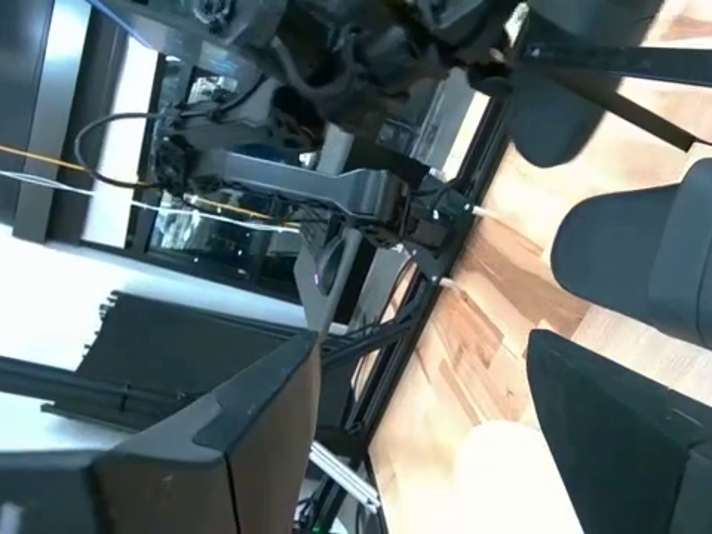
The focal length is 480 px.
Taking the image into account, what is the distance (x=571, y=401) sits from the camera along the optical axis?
0.083 metres

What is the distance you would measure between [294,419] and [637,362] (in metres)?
0.282

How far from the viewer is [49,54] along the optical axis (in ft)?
10.152

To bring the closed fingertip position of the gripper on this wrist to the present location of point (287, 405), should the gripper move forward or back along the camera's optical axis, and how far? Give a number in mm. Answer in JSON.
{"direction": "back", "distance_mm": 27}

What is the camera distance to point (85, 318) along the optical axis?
345.0cm

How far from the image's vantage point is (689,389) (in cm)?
25.6

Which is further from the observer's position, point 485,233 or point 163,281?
point 163,281

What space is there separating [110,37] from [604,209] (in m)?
3.672

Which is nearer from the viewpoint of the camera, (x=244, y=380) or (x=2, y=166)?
(x=244, y=380)

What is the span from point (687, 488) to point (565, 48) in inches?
8.64

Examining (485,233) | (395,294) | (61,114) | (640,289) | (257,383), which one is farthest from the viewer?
(61,114)

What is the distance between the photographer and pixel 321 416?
2.618 ft

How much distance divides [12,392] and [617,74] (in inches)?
29.77

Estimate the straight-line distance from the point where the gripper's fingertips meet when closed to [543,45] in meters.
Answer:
0.202

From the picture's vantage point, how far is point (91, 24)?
10.355 feet

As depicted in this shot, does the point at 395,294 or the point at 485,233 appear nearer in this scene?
the point at 485,233

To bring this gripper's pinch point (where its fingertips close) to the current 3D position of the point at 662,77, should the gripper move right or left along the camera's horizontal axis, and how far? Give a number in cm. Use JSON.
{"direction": "right", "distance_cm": 8.7}

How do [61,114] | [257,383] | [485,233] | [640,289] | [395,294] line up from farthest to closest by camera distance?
1. [61,114]
2. [395,294]
3. [485,233]
4. [640,289]
5. [257,383]

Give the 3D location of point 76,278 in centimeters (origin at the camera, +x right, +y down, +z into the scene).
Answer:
(-191.6, 7.7, 341.4)

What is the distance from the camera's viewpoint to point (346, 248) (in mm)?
1021

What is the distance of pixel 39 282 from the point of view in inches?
132.57

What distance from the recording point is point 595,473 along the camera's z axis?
0.077m

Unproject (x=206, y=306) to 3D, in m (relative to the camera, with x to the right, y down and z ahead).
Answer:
(-1.087, 0.289, 3.607)

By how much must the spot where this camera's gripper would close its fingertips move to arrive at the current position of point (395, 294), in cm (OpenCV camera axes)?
(5.3, 2.9, 73.6)

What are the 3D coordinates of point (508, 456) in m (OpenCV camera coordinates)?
(0.113, 0.140, 0.348)

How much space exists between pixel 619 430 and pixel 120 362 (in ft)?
12.082

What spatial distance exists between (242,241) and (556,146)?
11.318ft
